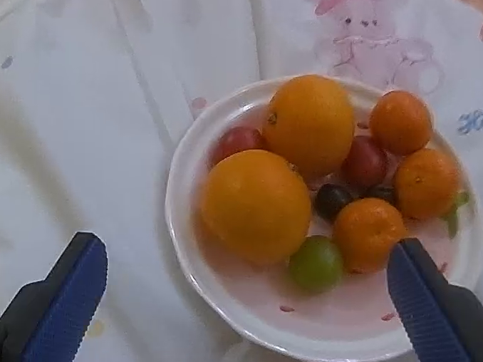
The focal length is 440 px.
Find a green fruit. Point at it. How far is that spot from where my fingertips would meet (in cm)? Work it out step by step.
Where the fingertips would meet: pixel (245, 241), depth ~ 13.1 cm
Green fruit: pixel (315, 266), depth ~ 22.9 cm
Forward = object depth - fingertip depth = 22.9 - 13.1 = 9.8 cm
Right of the fingertips ~ 3.8 cm
Down from the fingertips ~ 4.1 cm
Distance = sqrt(forward**2 + right**2 + down**2) = sqrt(9.8**2 + 3.8**2 + 4.1**2) = 11.3 cm
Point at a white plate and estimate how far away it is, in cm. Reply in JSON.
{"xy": [351, 323], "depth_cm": 22.1}
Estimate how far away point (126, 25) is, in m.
0.329
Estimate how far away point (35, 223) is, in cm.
22.3
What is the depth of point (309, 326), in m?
0.218
